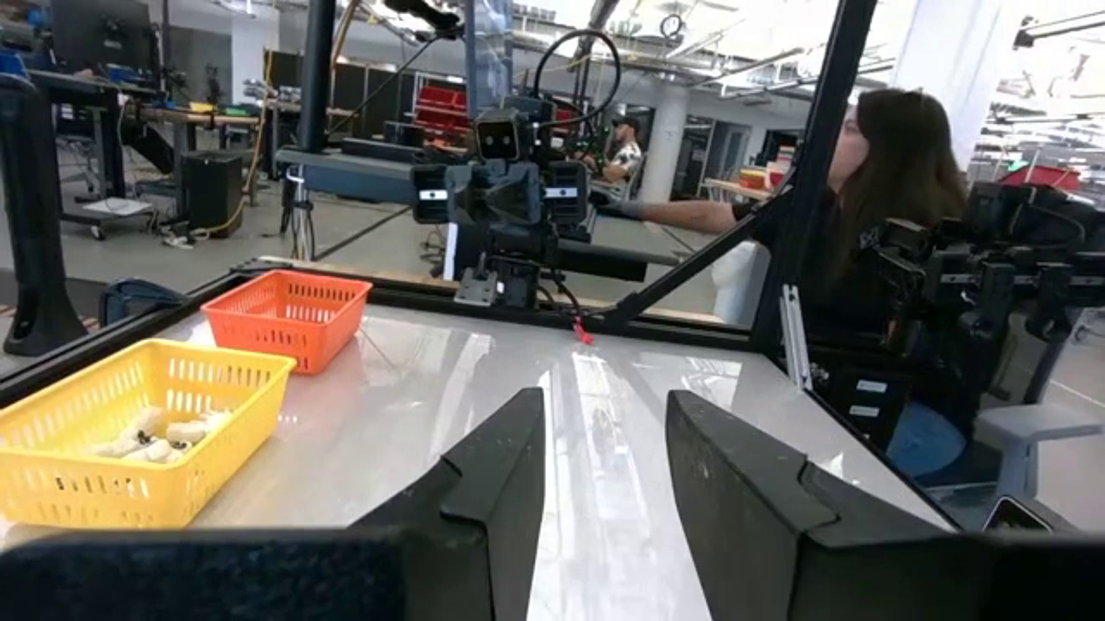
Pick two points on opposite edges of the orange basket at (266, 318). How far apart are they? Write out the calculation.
Real size ≈ 14.1 cm
Opposite edges: (202, 307), (354, 331)
Size in the image = sqrt((354 - 202)^2 + (331 - 307)^2) = 154 px
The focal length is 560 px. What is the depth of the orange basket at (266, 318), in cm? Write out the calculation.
Depth = focal length * real size / size in the image = 560 * 14.1 / 154 = 51.3 cm
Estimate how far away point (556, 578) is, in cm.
32.8
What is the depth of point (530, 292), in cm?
77.2
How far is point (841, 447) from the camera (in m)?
0.555
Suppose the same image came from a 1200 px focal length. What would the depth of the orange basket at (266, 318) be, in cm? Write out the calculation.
Depth = focal length * real size / size in the image = 1200 * 14.1 / 154 = 109.9 cm
